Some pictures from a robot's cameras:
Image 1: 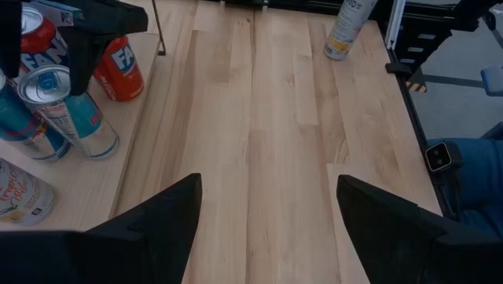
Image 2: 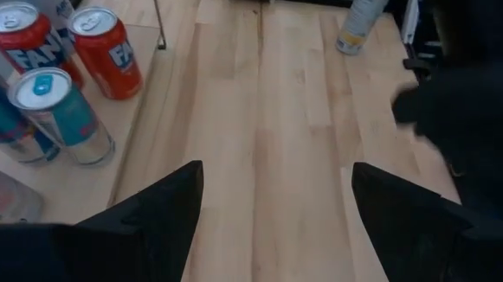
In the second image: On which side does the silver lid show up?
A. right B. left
B. left
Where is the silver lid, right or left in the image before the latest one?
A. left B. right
A. left
